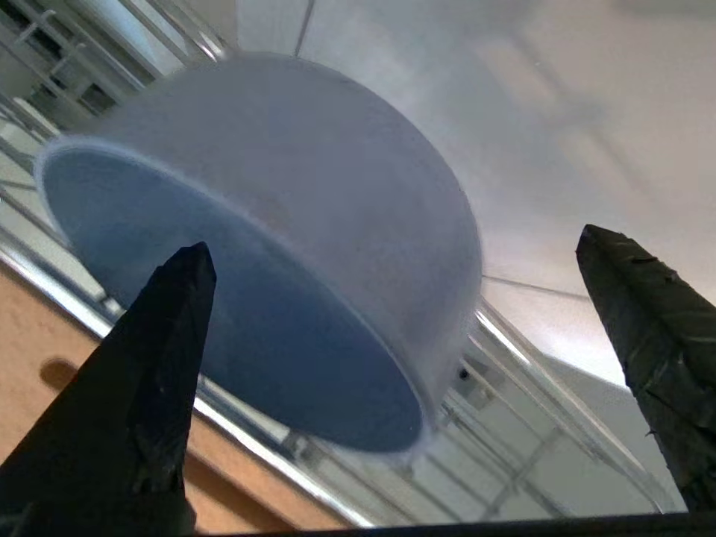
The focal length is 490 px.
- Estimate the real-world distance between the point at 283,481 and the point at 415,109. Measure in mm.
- 250 millimeters
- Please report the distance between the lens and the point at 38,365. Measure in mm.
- 151 millimeters
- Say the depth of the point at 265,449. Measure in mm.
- 161 millimeters
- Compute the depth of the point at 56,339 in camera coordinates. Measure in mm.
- 152 millimeters
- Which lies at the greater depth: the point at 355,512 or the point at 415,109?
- The point at 415,109
